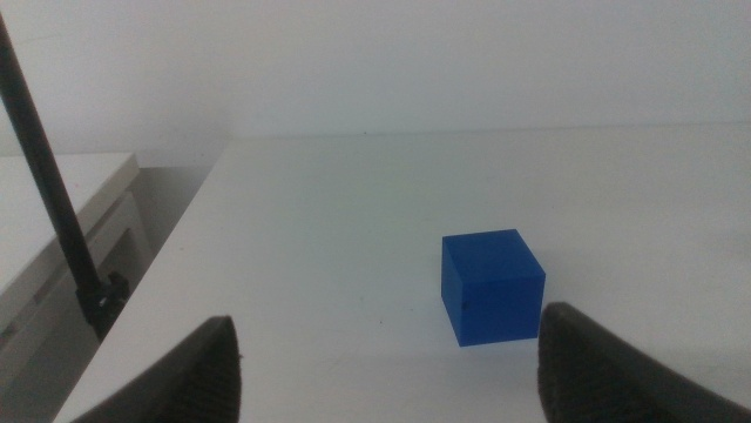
to reach the thin black rod the gripper should move how much each direction in its frame
Give it in centimetres. Roughly is fine. Write numbers in words. Left twenty-seven centimetres, up zero centimetres, forward thirty centimetres
Which way is the blue cube from the gripper, left or right? Right
Tell me whether the jaws would still fall short of the blue cube once pushed 27 centimetres along their axis. True or false? False
